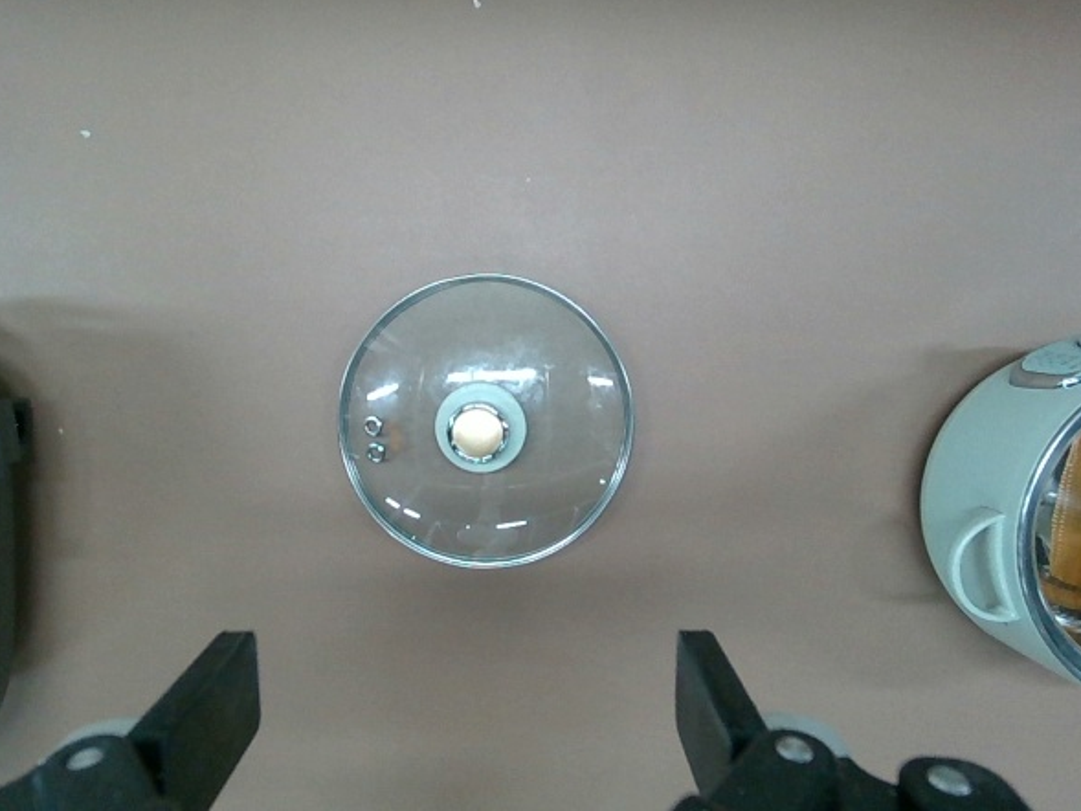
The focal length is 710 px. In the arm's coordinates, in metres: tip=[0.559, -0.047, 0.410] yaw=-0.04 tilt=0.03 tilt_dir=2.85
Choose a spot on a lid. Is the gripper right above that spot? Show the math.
Lid: pixel (490, 426)
Where the gripper would land: (516, 417)
Gap right in the picture ~ -0.019 m
Gap up in the picture ~ -0.003 m
Picture right, in the arm's axes = (cos(yaw), sin(yaw)) = (cos(-0.04), sin(-0.04)) = (0.999, -0.040)
Picture up, in the arm's axes = (-sin(yaw), cos(yaw)) = (0.040, 0.999)
Move = gap right * picture right + gap up * picture up = -0.019 * (0.999, -0.040) + (-0.003) * (0.040, 0.999) = (-0.019, -0.002) m
New position = tip + move = (0.559, -0.047) + (-0.019, -0.002) = (0.540, -0.049) m
Distance to move = sqrt((-0.019)**2 + (-0.002)**2) = 0.019 m
Lined up (within 0.02 m)? 0.019 < 0.02, so yes
